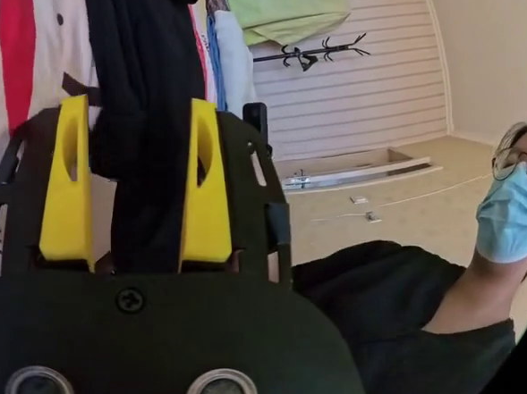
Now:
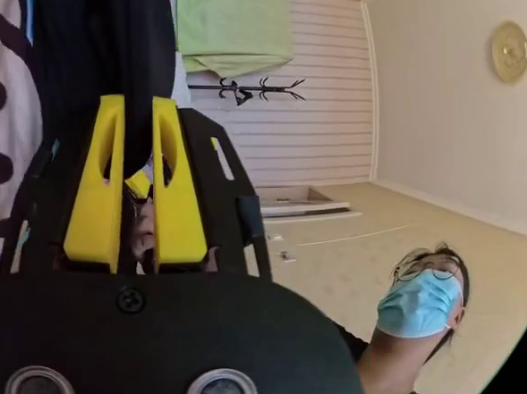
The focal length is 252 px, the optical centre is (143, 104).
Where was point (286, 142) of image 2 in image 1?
[359, 103]
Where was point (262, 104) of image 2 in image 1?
[328, 67]
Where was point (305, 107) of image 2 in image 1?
[371, 63]
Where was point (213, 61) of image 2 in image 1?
[271, 30]
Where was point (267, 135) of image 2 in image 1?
[338, 98]
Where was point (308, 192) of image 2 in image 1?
[388, 154]
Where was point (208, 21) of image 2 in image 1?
out of view
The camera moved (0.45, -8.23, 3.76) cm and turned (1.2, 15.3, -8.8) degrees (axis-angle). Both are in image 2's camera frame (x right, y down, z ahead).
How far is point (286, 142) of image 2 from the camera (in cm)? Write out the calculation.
In image 1: (359, 103)
Lens distortion: too large to triangulate
Estimated depth ≈ 223.2 cm
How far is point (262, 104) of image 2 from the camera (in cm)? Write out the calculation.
In image 1: (328, 67)
Lens distortion: too large to triangulate
Estimated depth ≈ 226.4 cm
